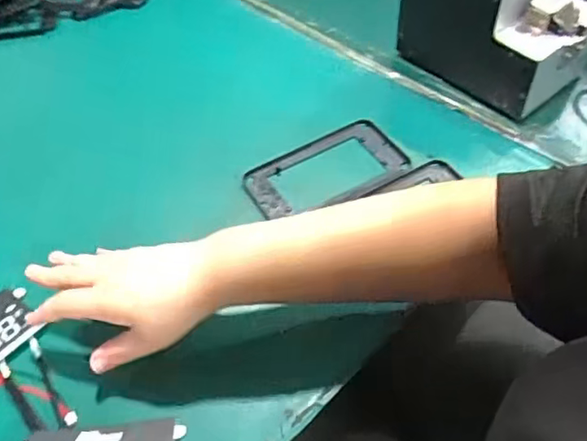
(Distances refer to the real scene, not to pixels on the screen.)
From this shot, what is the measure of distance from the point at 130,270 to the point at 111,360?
7.0cm

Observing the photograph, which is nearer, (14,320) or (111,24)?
(14,320)

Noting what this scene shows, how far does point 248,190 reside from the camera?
1.948 feet

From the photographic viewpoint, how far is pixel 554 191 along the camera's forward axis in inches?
14.81

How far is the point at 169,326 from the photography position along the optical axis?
1.387 feet

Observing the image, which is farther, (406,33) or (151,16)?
(151,16)

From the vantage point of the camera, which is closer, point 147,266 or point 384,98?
point 147,266

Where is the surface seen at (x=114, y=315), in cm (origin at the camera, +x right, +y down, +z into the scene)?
(-13.1, 7.0, 42.7)

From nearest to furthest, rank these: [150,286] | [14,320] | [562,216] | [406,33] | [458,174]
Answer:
[562,216], [150,286], [14,320], [458,174], [406,33]

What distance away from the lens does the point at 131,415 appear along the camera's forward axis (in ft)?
1.459

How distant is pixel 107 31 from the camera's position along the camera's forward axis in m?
0.829

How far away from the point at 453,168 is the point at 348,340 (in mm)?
217

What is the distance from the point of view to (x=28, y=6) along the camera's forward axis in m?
0.819

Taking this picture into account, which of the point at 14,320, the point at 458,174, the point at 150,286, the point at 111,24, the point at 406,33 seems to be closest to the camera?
the point at 150,286

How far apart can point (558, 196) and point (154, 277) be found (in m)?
0.287

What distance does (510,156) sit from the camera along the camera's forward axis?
0.594m

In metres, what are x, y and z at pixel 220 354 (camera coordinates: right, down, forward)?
(-0.061, 0.111, 0.479)

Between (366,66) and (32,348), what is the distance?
19.06 inches

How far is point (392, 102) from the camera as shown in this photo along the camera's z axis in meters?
0.672

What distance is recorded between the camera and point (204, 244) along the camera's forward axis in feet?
1.444

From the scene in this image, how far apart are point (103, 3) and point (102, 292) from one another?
0.539m

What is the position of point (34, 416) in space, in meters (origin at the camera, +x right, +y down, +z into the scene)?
(-0.204, 0.154, 0.457)

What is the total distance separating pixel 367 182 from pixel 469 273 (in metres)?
0.193
